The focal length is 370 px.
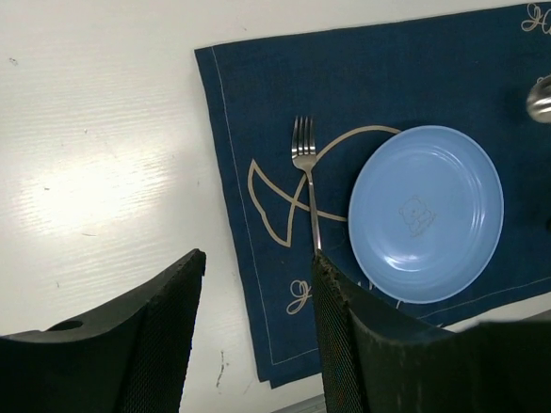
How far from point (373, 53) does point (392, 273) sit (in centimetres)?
24.6

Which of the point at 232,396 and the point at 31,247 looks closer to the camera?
the point at 31,247

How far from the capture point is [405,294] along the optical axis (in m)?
0.42

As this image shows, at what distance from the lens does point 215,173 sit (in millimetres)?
375

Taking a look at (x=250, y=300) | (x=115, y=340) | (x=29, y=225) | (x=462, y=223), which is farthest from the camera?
(x=462, y=223)

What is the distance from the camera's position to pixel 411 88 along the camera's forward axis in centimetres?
42.0

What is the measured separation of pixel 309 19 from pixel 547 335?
0.41 metres

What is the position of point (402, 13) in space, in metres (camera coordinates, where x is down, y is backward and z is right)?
(-0.214, -0.413, 0.141)

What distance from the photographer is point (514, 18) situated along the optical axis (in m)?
0.45

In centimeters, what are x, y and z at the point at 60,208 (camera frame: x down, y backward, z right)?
(0.2, -34.2, -20.2)

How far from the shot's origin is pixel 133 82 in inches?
13.76

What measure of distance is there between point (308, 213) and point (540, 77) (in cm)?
34.3

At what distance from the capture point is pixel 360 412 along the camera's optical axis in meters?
0.07

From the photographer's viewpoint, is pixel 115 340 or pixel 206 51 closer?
pixel 115 340

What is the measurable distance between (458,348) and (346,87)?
0.39 m

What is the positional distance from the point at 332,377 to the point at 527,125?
0.50 meters

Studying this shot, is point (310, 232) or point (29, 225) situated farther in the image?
point (310, 232)

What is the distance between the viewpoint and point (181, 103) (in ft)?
1.19

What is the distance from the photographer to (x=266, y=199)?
38.8cm

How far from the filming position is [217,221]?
14.93 inches

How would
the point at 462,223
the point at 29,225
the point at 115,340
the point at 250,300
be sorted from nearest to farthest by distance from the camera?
the point at 115,340, the point at 29,225, the point at 250,300, the point at 462,223

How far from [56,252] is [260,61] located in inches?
10.71

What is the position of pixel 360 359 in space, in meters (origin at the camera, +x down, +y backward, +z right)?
(0.028, -0.068, 0.016)
